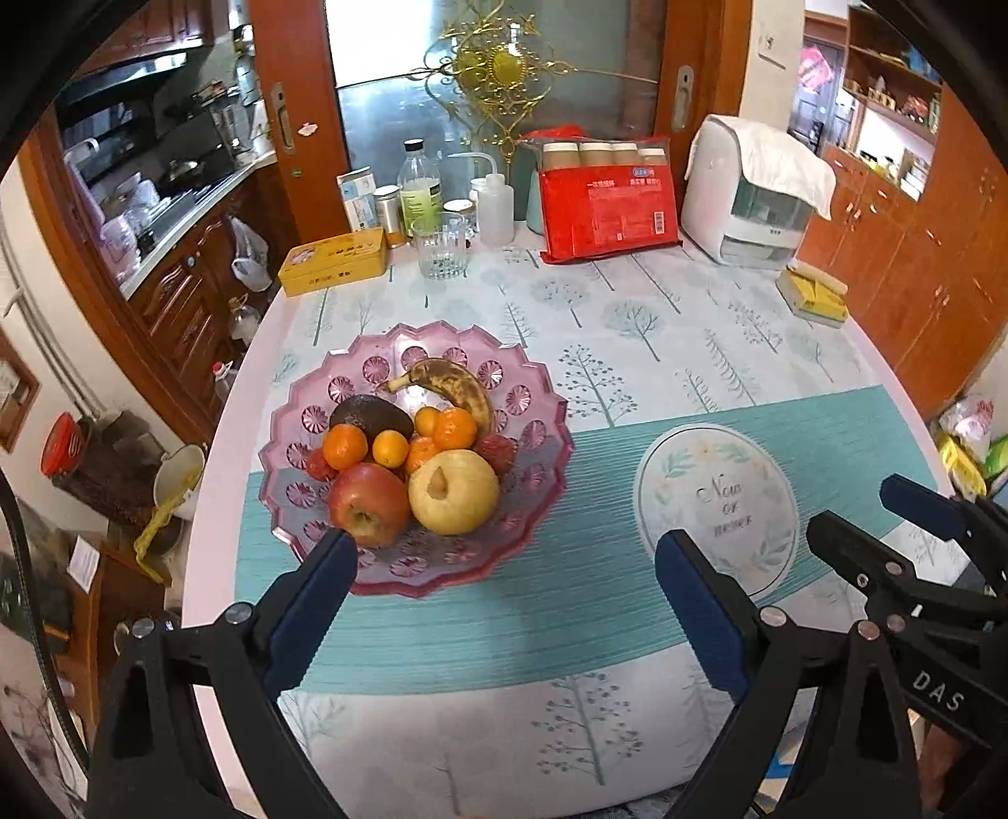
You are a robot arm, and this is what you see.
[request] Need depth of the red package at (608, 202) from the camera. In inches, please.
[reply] 20.9 in.
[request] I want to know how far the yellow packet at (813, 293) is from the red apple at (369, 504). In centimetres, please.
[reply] 76.7 cm.
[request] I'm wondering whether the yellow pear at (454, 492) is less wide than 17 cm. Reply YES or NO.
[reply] YES.
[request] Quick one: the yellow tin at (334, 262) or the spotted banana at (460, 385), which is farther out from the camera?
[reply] The yellow tin.
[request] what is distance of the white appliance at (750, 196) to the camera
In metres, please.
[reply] 0.488 m.
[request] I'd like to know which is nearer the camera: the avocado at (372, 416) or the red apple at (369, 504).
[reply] The red apple.
